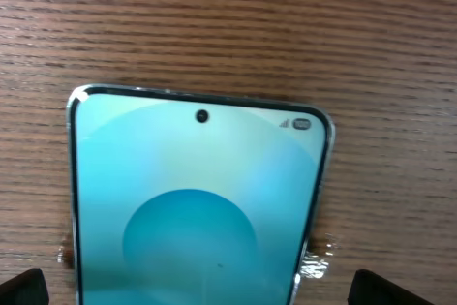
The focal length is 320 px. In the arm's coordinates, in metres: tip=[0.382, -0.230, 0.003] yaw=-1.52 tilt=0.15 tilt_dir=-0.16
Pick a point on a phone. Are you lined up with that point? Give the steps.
Phone: pixel (197, 194)
Going straight down, the gripper lands at: (198, 278)
Offset right in the image ~ -0.001 m
Offset up in the image ~ 0.029 m
Image right, in the arm's axes = (cos(yaw), sin(yaw)) = (cos(-1.52), sin(-1.52)) = (0.051, -0.999)
Image up, in the arm's axes = (-sin(yaw), cos(yaw)) = (0.999, 0.051)
Move = offset right * image right + offset up * image up = -0.001 * (0.051, -0.999) + 0.029 * (0.999, 0.051) = (0.029, 0.002) m
New position = tip + move = (0.382, -0.230) + (0.029, 0.002) = (0.411, -0.228) m
Distance to move = sqrt(0.029**2 + 0.002**2) = 0.029 m
Lined up (within 0.02 m)? 0.029 >= 0.02, so no
